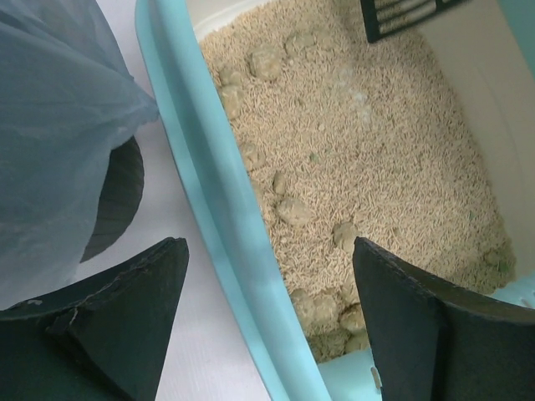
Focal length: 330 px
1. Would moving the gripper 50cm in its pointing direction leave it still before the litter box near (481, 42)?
Nope.
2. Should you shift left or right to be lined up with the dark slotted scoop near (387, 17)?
right
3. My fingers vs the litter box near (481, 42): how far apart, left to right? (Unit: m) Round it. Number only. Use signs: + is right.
+0.20
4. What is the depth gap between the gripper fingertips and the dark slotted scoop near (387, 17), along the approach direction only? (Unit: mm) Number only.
249
